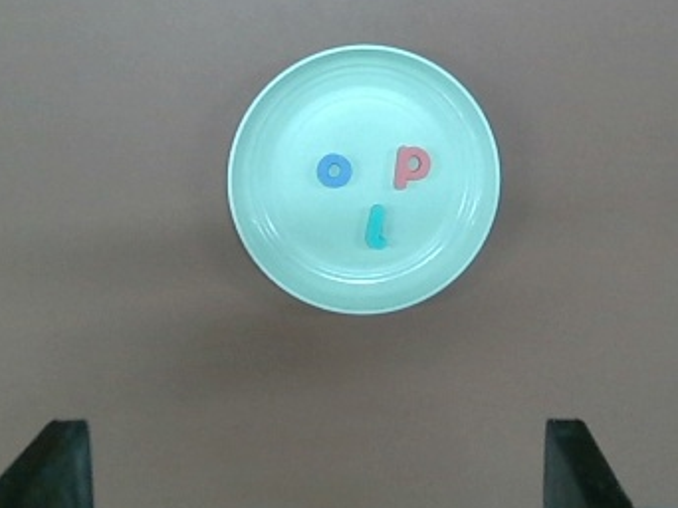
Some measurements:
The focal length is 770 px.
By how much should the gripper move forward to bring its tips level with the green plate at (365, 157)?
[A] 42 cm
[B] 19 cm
[A]
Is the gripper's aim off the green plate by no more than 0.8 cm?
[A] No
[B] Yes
[A]
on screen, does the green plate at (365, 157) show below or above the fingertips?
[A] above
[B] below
[A]
